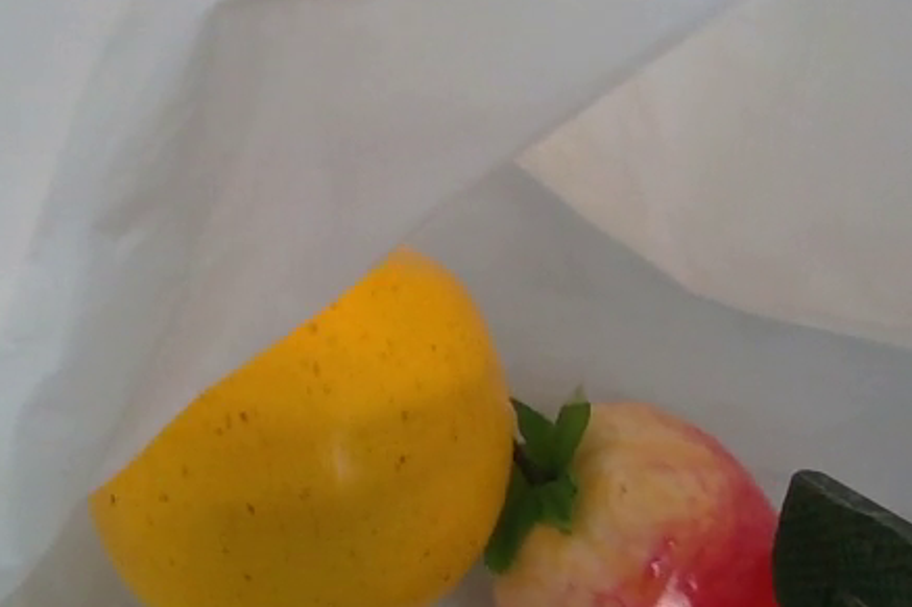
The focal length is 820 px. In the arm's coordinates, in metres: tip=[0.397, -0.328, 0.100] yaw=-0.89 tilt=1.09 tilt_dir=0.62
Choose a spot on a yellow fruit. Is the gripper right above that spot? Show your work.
Yellow fruit: pixel (318, 466)
Where the gripper would land: (363, 604)
Error right in the picture ≈ -0.008 m
Error up in the picture ≈ 0.018 m
Picture right, in the arm's axes = (cos(yaw), sin(yaw)) = (cos(-0.89), sin(-0.89)) = (0.629, -0.777)
Picture up, in the arm's axes = (-sin(yaw), cos(yaw)) = (0.777, 0.629)
Move = error right * picture right + error up * picture up = -0.008 * (0.629, -0.777) + 0.018 * (0.777, 0.629) = (0.009, 0.018) m
New position = tip + move = (0.397, -0.328) + (0.009, 0.018) = (0.406, -0.310) m
Length of the move = sqrt(0.009^2 + 0.018^2) = 0.02012 m
Lined up (within 0.02 m)? 0.02012 >= 0.02, so no
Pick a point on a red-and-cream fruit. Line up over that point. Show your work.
Red-and-cream fruit: pixel (648, 580)
Where the gripper would land: (363, 604)
Error right in the picture ≈ 0.051 m
Error up in the picture ≈ 0.006 m
Picture right, in the arm's axes = (cos(yaw), sin(yaw)) = (cos(-0.89), sin(-0.89)) = (0.629, -0.777)
Picture up, in the arm's axes = (-sin(yaw), cos(yaw)) = (0.777, 0.629)
Move = error right * picture right + error up * picture up = 0.051 * (0.629, -0.777) + 0.006 * (0.777, 0.629) = (0.037, -0.036) m
New position = tip + move = (0.397, -0.328) + (0.037, -0.036) = (0.434, -0.364) m
Length of the move = sqrt(0.037^2 + (-0.036)^2) = 0.052 m
Lined up before moving (within 0.02 m)? 0.052 >= 0.02, so no
